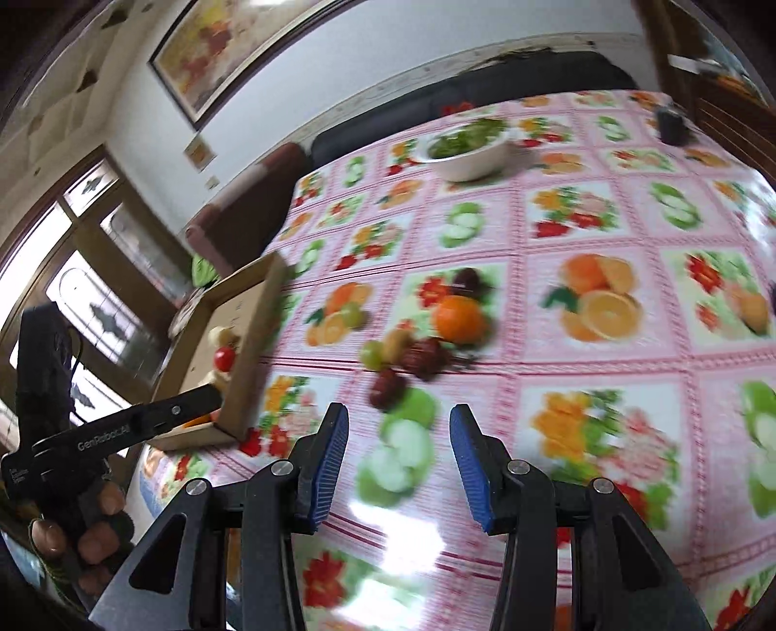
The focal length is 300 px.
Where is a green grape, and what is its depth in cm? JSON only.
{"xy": [370, 353], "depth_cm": 22.8}
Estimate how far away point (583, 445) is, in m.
0.13
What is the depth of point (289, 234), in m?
0.55
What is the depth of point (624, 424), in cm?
12.3
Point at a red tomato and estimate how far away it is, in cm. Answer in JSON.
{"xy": [224, 356], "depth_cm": 31.3}
